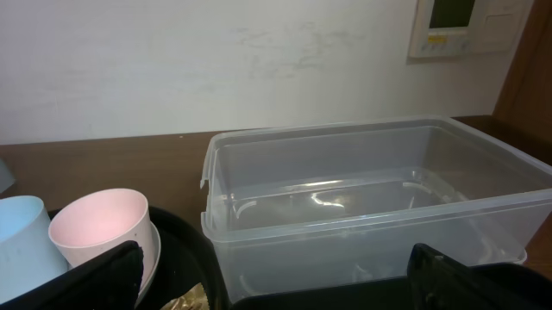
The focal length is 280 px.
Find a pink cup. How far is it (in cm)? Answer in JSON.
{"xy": [104, 220], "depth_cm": 26.7}
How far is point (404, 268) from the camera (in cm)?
25.9
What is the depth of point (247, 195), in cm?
39.4
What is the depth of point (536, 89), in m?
0.576
